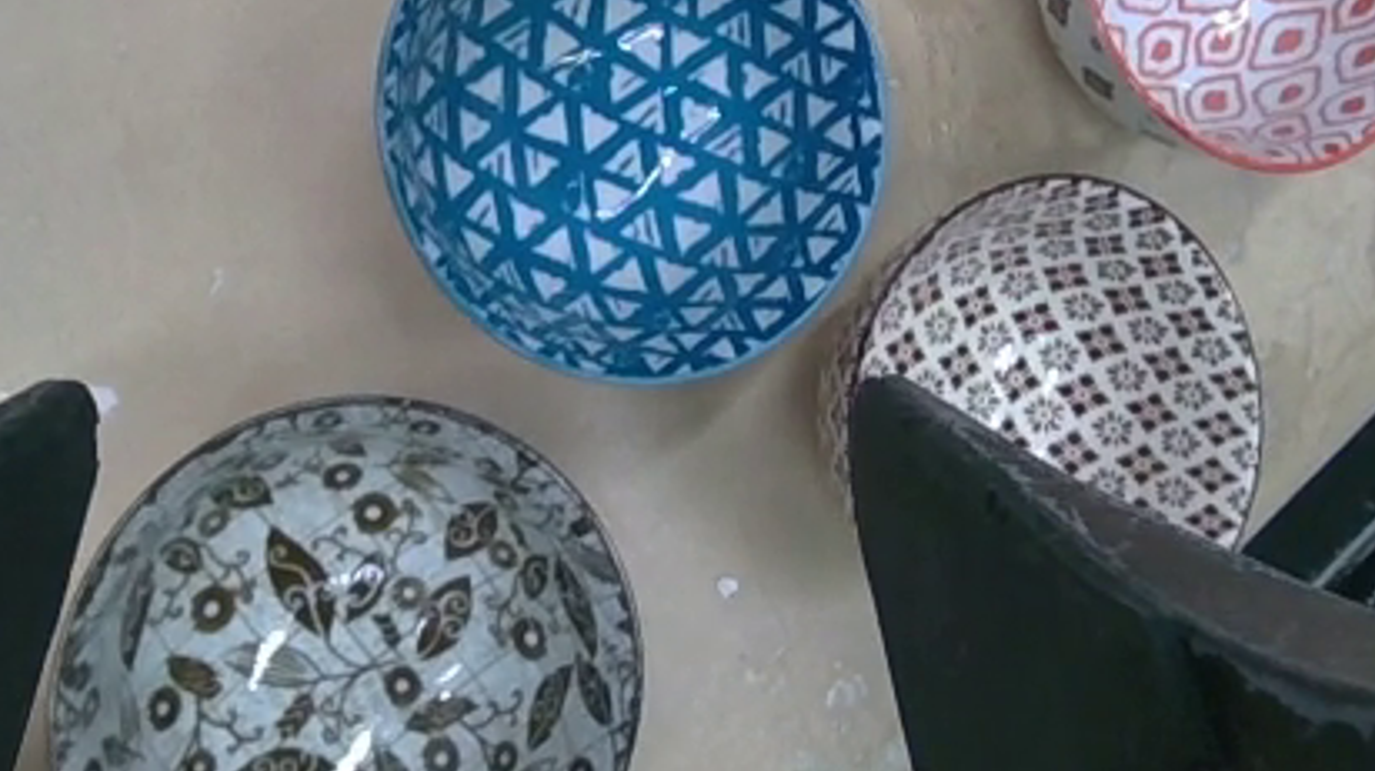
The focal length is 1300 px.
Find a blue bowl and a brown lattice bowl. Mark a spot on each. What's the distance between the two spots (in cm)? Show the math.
Blue bowl: pixel (632, 85), depth ≈ 32.7 cm
Brown lattice bowl: pixel (1052, 308), depth ≈ 32.7 cm
Difference across the image ≈ 12.0 cm
Depth difference = 32.7 - 32.7 = 0.0 cm
Total distance = sqrt(difference across the image^2 + depth difference^2) = sqrt(12.0^2 + 0.0^2) = 12.0 cm
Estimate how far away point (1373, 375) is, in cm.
40.3
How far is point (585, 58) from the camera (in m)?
0.324
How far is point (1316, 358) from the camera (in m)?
0.397
